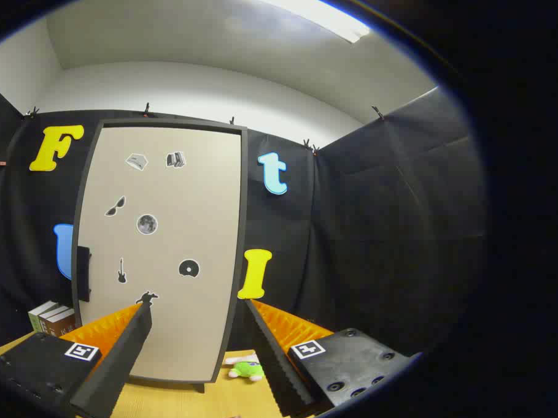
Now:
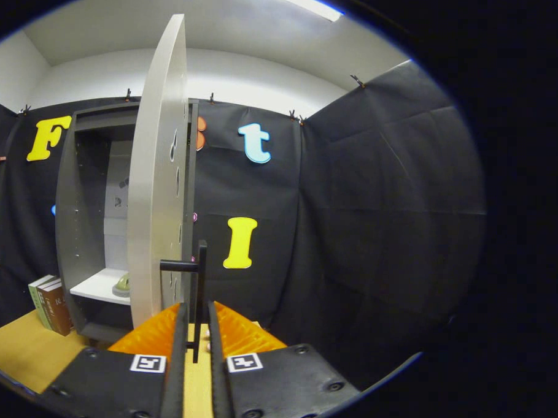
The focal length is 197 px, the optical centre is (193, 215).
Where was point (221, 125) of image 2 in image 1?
hidden
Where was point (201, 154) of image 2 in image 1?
hidden
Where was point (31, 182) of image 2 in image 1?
[31, 194]
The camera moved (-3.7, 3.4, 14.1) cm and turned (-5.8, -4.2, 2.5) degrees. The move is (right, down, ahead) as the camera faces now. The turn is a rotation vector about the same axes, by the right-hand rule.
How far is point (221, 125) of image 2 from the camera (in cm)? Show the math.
Match in image 1: hidden, so can't triangulate
Estimated depth: about 91.2 cm
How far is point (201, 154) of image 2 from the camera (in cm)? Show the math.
Match in image 1: hidden, so can't triangulate
Estimated depth: about 90.3 cm
